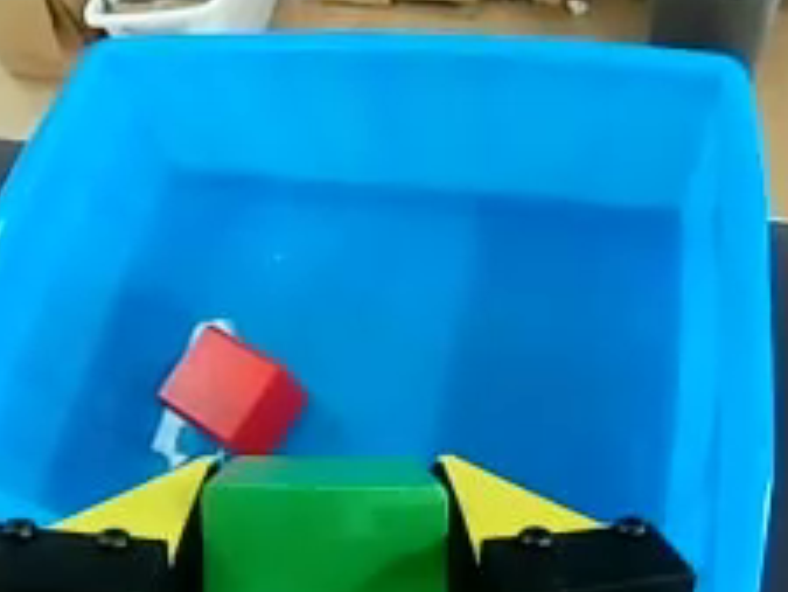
The red cube located at (229, 394) lies at roughly 20.9 centimetres from the camera.
A gripper closing on the red cube located at (229, 394) needs an opening of about 4.1 centimetres.
The direct distance between the green cube located at (323, 579) and the red cube located at (229, 394) works out to 12.3 centimetres.
In this image, the depth of the green cube located at (323, 579) is roughly 9.0 centimetres.
